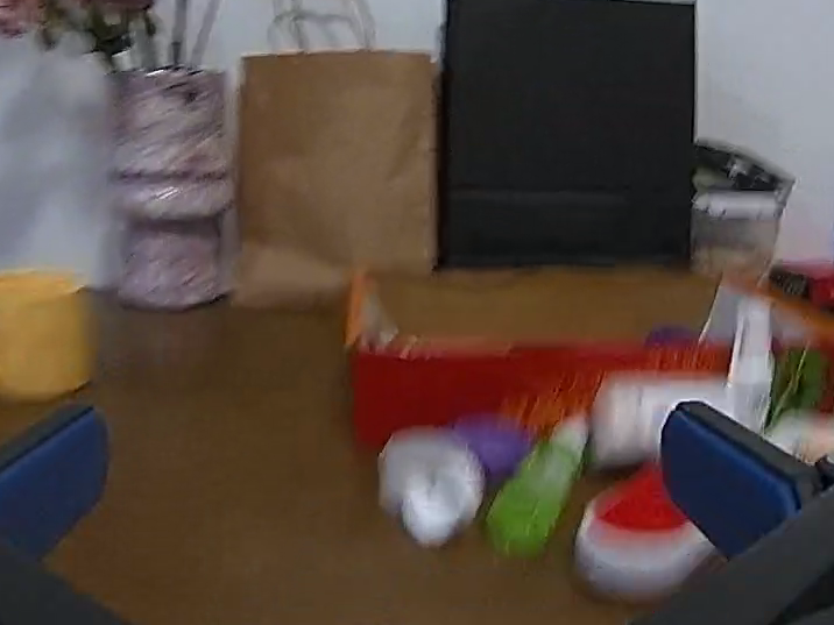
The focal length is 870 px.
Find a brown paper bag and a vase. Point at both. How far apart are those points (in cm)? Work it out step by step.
Brown paper bag: at (336, 130), depth ≈ 89.0 cm
Vase: at (174, 193), depth ≈ 83.5 cm
Gap across the image ≈ 16.9 cm
Depth gap = 89.0 − 83.5 = 5.5 cm
Distance = √(gap across the image² + depth gap²) = √(16.9² + 5.5²) = 17.8 cm
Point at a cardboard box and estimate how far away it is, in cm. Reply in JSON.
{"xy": [465, 352], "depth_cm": 51.1}
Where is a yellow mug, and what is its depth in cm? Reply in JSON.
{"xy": [19, 335], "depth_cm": 57.1}
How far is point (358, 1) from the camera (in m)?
0.931
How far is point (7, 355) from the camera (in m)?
0.570
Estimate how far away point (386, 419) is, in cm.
51.7
